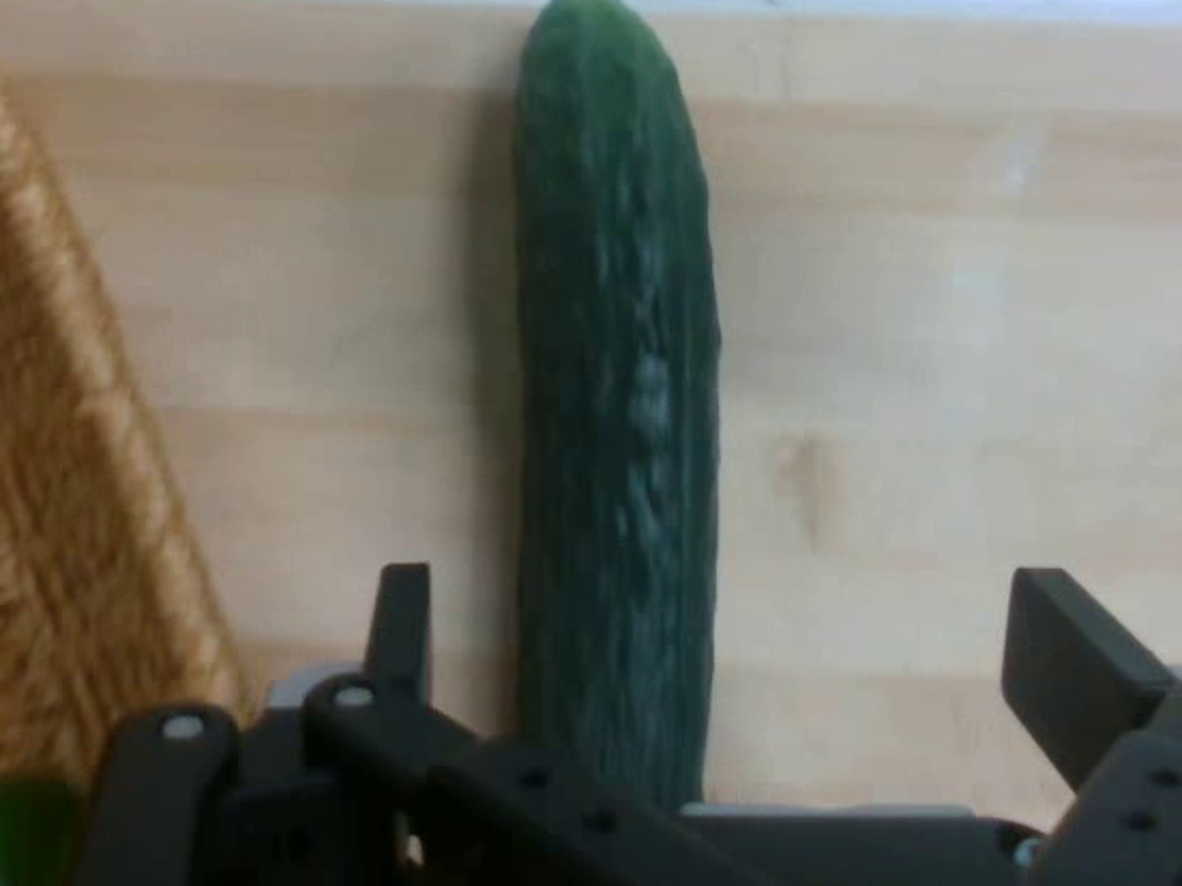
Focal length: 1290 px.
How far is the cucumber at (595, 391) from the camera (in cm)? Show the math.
True span: about 4.0 cm
Edge pixels: (524, 392), (717, 390)
Span in the image = sqrt((717 - 524)^2 + (392 - 390)^2) = 193 px
Depth = focal length * true span / span in the image = 1290 * 4.0 / 193 = 26.7 cm
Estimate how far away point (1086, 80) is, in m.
0.304
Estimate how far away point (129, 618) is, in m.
0.221
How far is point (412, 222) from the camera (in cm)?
29.9
